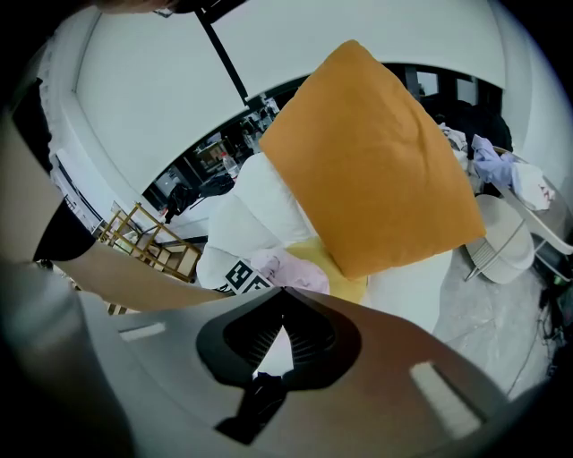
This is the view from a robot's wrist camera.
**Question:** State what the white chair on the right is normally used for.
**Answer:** sitting on

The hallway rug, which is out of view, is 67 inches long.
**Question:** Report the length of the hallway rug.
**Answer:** The hallway rug is 67 inches long.

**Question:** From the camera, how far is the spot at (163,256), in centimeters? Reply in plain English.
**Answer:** The depth is 124.5 centimeters.

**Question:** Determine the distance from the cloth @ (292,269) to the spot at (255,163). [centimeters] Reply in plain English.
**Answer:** Estimated: 38.6 centimeters.

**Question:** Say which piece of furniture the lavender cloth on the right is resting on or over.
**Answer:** a white chair

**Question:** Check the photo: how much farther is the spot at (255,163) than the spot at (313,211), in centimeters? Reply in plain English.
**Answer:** 11.1 centimeters more distance.

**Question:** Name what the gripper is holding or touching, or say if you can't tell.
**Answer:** can't tell for certain

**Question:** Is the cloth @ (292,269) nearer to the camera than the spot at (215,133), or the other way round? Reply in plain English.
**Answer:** The cloth @ (292,269) is closest.

